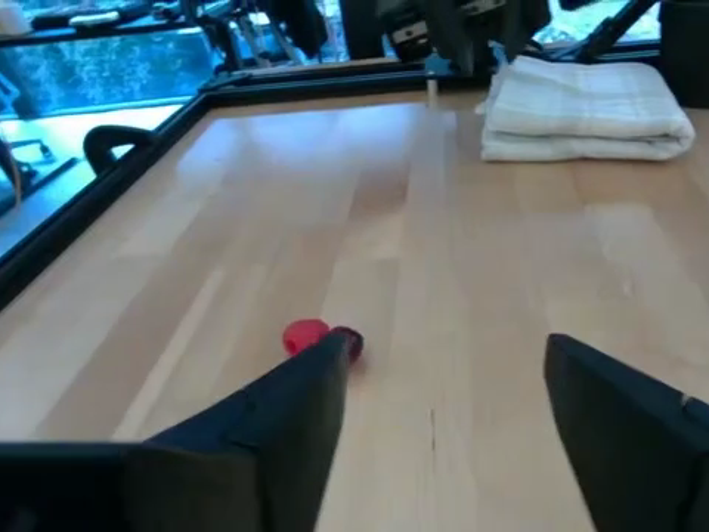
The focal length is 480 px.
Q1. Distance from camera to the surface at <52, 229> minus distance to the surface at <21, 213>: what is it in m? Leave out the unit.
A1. -1.943

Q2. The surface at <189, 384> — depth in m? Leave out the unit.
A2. 0.276

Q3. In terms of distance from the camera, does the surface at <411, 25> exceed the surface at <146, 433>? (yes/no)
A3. Yes.

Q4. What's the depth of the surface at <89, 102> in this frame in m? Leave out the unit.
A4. 3.069

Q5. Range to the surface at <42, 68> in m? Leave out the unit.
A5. 2.928

